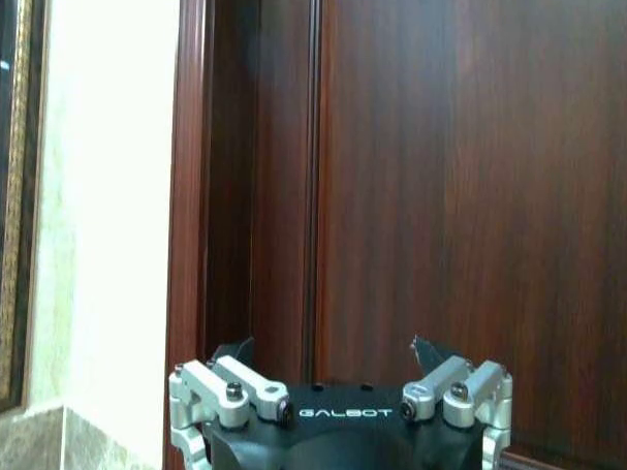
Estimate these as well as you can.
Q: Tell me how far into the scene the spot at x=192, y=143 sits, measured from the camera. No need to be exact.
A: roughly 54cm
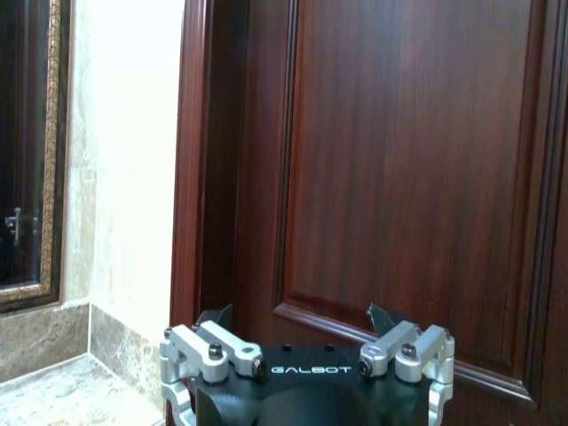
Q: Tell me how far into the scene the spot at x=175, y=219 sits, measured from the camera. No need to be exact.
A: roughly 62cm
